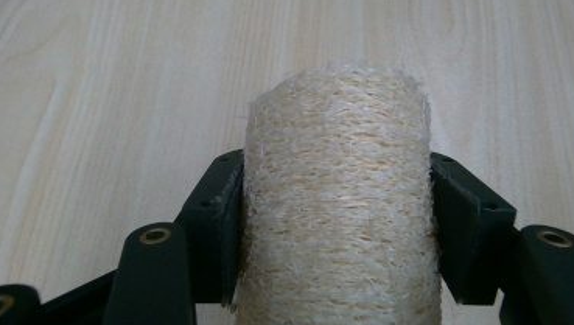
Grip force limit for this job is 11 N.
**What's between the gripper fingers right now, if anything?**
a beige fibrous cylinder

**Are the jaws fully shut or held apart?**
held apart

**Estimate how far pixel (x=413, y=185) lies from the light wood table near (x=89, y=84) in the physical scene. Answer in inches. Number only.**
5.2

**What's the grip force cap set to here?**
The grip force limit is 11 N.

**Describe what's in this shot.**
A black two-finger gripper has a beige, rough-textured fibrous cylinder between its jaws, with a light wood-grain surface behind it.

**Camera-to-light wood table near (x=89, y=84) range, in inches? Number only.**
5.4

